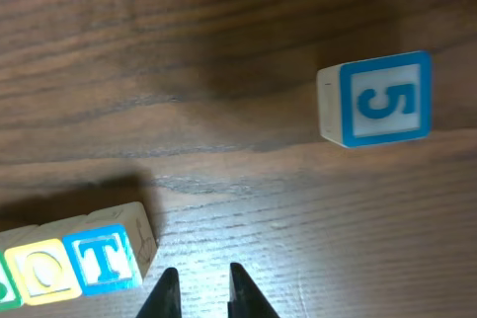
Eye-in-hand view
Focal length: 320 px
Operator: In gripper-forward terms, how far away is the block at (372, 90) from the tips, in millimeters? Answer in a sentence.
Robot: Only counting the approach direction, the block at (372, 90) is forward of the fingertip plane by 42 mm.
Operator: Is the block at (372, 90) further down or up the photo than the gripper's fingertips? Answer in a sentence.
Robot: The block at (372, 90) is further up in the photo.
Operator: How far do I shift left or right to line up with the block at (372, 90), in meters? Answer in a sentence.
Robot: To line the gripper up with the block at (372, 90), it needs to move 0.062 m to the right.
